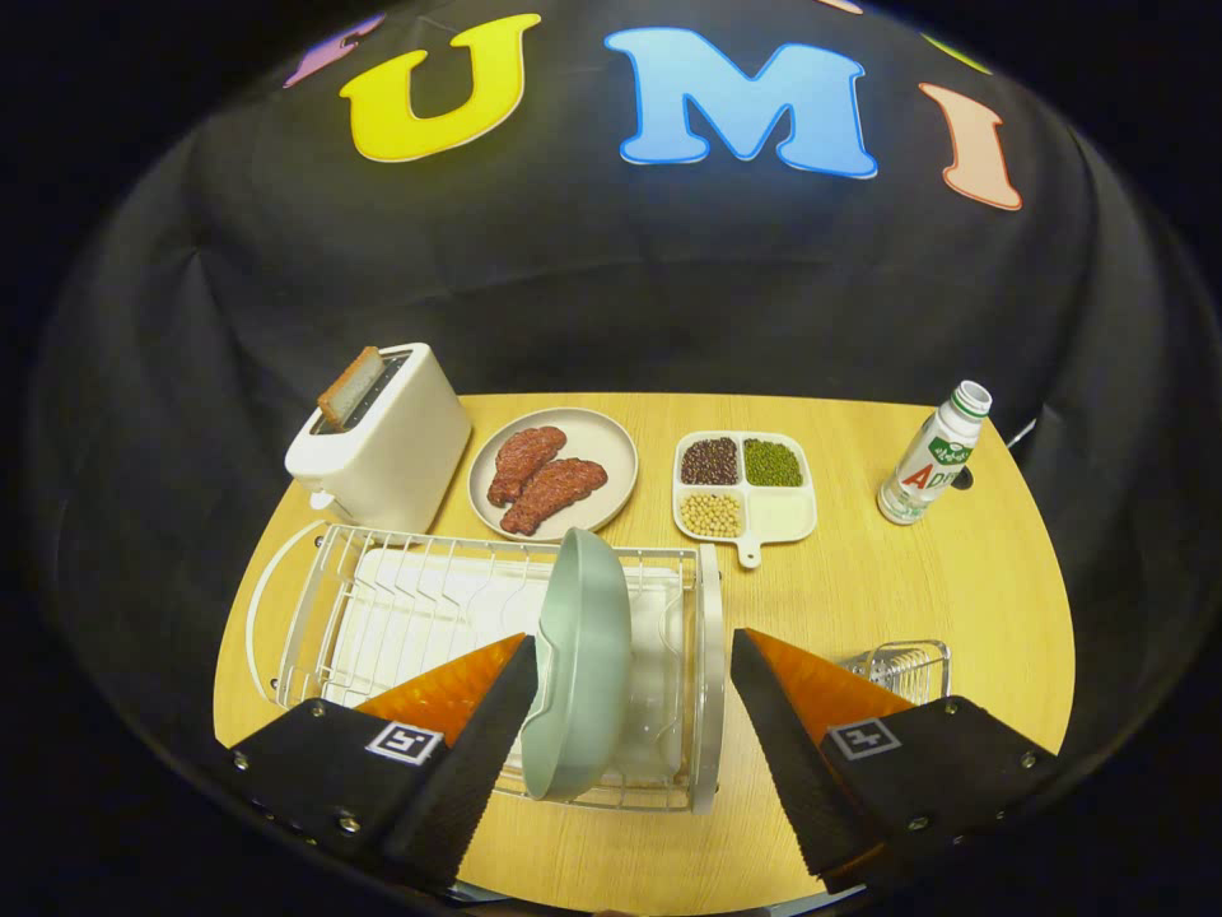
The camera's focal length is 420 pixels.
Operator: From the viewpoint of someone looking out from the camera, is the white toaster at (387, 447) on their left or right?
A) right B) left
Robot: B
Operator: To push the white toaster at (387, 447) off the nearer of the photo's left and right edges, which side of it do I poke, right or left?
A) left B) right
Robot: B
